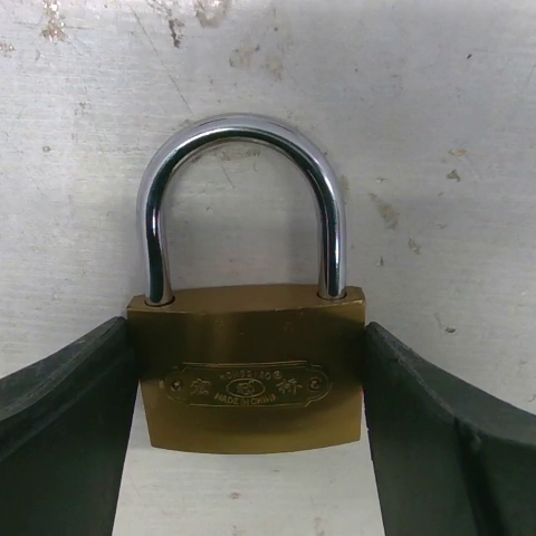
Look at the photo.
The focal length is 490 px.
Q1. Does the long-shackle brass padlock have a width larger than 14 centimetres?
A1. No.

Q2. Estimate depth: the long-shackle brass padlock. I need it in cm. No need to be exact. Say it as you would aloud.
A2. Fourteen centimetres.

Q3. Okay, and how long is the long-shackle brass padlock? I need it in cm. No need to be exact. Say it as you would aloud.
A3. Ten centimetres.

